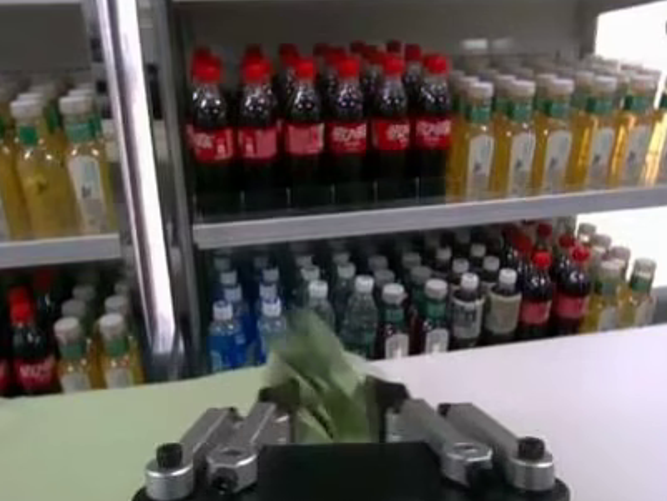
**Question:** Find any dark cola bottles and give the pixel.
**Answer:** (x=313, y=122)

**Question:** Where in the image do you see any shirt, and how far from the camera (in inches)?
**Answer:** can't see any shirt

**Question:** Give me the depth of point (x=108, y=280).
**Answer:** 41 inches

